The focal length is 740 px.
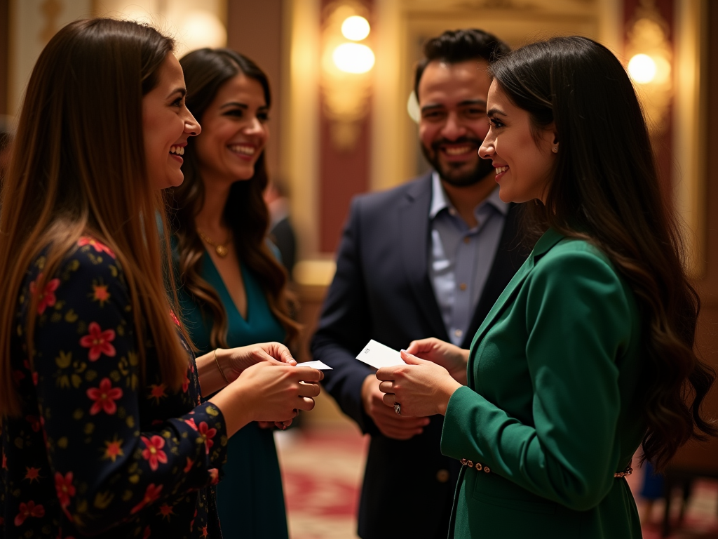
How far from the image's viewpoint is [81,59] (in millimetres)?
1269

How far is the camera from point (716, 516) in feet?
14.7

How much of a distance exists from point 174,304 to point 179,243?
0.53m

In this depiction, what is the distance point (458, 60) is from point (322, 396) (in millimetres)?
4636

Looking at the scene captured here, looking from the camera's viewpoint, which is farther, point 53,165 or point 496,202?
point 496,202

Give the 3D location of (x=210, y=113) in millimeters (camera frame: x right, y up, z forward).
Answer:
(-444, 467, 2207)

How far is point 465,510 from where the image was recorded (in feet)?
4.81

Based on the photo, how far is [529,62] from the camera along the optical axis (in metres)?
1.45

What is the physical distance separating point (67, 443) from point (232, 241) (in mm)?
1250

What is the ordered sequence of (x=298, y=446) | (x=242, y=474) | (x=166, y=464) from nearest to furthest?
(x=166, y=464), (x=242, y=474), (x=298, y=446)

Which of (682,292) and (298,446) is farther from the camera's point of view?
(298,446)

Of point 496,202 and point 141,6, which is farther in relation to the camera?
point 141,6

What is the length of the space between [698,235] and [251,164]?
5.40m

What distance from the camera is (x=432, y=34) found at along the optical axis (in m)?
6.45

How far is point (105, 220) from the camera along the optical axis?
1233 millimetres

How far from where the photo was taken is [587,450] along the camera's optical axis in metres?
1.21

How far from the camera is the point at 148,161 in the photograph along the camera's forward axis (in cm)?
136

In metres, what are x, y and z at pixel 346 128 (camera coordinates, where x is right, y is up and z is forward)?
(-0.12, 1.25, 6.55)

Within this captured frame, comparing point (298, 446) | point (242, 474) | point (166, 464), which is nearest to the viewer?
point (166, 464)

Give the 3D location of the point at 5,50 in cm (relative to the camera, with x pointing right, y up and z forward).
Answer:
(-299, 186, 624)

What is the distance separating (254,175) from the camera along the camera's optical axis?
243 cm

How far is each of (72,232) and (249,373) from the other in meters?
0.45

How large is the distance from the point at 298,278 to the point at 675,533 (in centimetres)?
360
